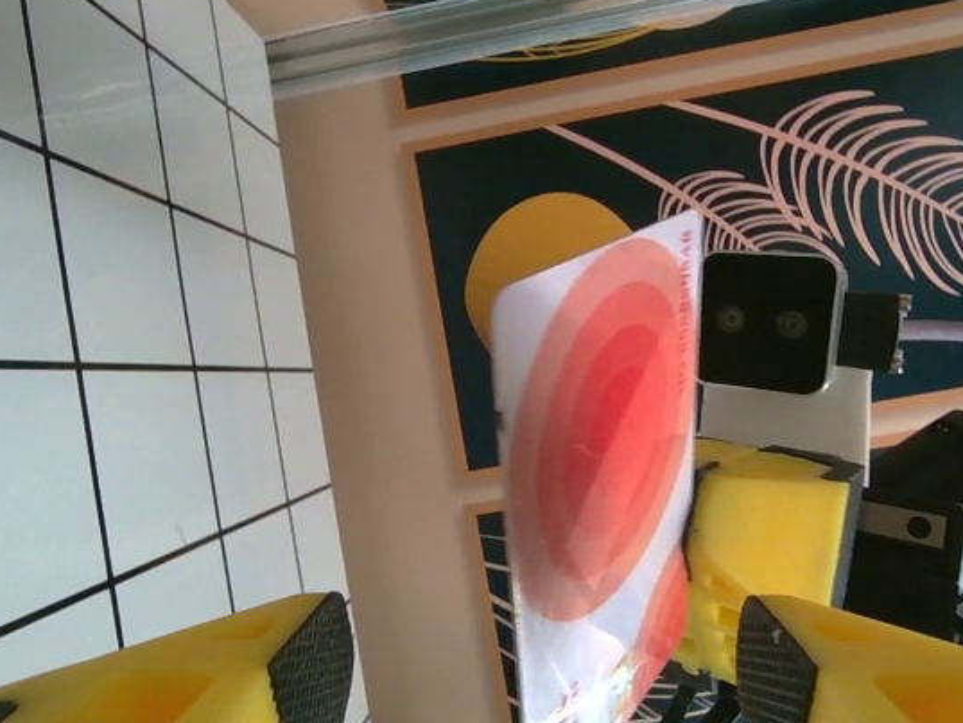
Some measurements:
| Camera frame vertical offset sign from the gripper's centerline for the glossy red credit card located at [599, 490] | Up |
